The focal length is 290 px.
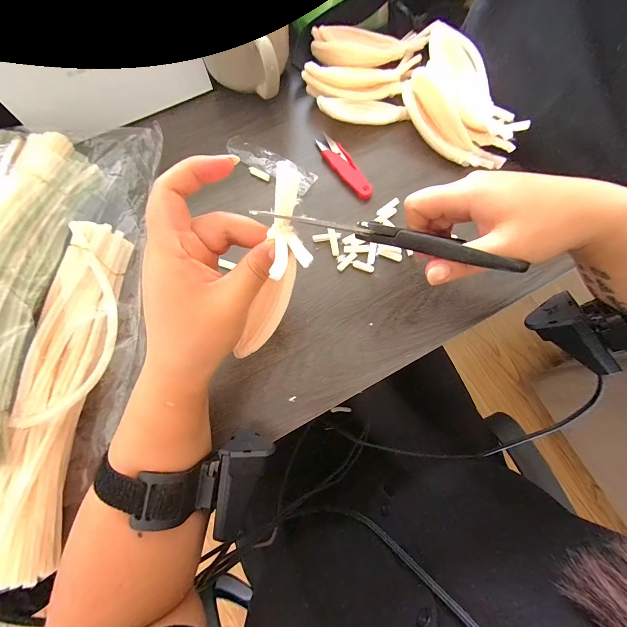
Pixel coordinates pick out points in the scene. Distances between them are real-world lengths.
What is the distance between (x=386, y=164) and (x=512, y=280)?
0.651 ft

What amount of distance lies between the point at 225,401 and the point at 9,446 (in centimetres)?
16.1

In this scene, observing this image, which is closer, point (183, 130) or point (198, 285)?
point (198, 285)

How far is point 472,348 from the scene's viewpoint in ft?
3.47

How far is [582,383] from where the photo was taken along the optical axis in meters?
0.75

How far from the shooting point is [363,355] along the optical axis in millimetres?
289

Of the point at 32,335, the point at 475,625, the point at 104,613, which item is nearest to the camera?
the point at 475,625

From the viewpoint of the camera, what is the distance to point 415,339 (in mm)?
293

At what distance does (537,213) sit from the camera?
18.6cm

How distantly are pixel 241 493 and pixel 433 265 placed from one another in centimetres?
21.6

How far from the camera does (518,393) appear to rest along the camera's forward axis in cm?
101.4

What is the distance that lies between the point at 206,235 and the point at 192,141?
251mm

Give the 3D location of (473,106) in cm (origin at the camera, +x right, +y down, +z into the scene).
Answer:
(17.9, -23.2, 32.0)

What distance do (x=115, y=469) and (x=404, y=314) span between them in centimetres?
27.2

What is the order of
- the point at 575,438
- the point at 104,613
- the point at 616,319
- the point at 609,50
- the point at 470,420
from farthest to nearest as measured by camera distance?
the point at 575,438
the point at 470,420
the point at 609,50
the point at 616,319
the point at 104,613

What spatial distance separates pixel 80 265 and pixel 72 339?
0.228 ft

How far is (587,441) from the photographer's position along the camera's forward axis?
0.79 m

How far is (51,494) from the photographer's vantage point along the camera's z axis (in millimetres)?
235

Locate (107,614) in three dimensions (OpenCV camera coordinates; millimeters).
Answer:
(-131, 191, 182)

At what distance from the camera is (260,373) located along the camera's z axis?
0.28 metres

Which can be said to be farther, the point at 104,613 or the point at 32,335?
the point at 32,335

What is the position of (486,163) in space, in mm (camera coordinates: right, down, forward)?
(198, -172, 327)

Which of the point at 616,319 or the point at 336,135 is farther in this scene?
the point at 336,135
